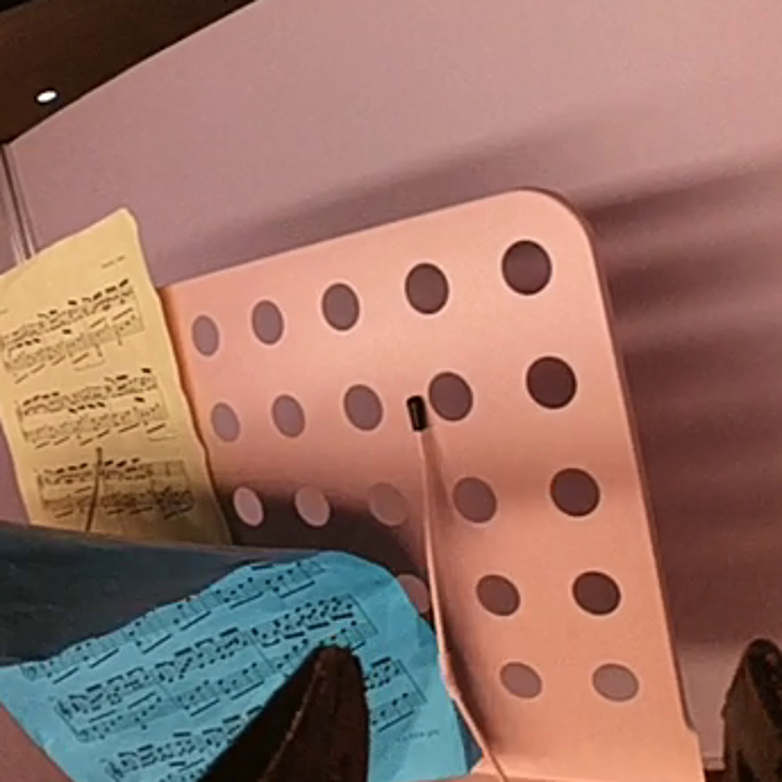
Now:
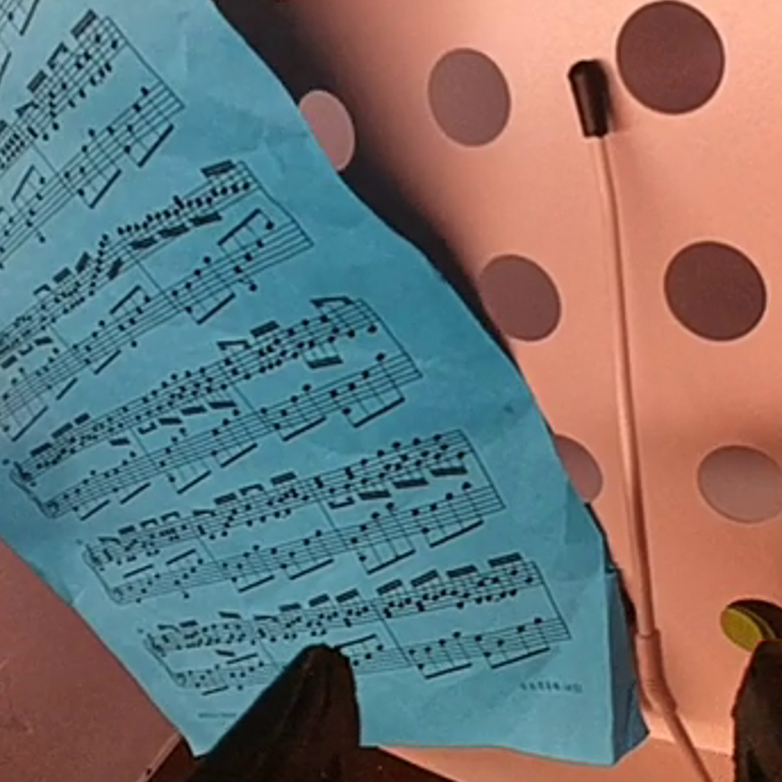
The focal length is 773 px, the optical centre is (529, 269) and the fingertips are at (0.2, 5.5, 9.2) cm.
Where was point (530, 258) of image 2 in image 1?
[391, 484]
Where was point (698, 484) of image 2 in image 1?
[476, 595]
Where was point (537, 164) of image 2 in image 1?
[394, 441]
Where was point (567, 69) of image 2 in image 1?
[407, 399]
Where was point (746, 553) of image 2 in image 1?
[505, 633]
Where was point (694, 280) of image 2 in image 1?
[465, 493]
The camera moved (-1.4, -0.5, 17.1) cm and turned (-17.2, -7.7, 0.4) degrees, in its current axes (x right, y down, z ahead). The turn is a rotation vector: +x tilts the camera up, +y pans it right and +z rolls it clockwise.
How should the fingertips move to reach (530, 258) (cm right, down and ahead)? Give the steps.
Match in image 1: (391, 484)
Lens distortion: too large to triangulate
Estimated depth ~ 15.6 cm
Right of the camera = (x - centre x) * depth / focal length = (530 - 529) * 15.6 / 773 = 0.0 cm
Down from the camera = (y - centre y) * depth / focal length = (258 - 269) * 15.6 / 773 = -0.2 cm
Offset = (right, down, depth) - fingertips = (0.0, -0.2, 15.6) - (0.2, 5.5, 9.2) = (-0.2, -5.7, 6.4) cm
Between the fingers? no
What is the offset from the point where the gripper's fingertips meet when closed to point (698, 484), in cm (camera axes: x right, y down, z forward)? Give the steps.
Match in image 1: (476, 595)
Lens distortion: too large to triangulate
Estimated depth ~ 15.6 cm
Right of the camera ~ 3.5 cm
Down from the camera ~ 4.5 cm
Offset = (right, down, depth) - fingertips = (3.5, 4.5, 15.6) - (0.2, 5.5, 9.2) = (3.3, -1.0, 6.4) cm
Between the fingers? no
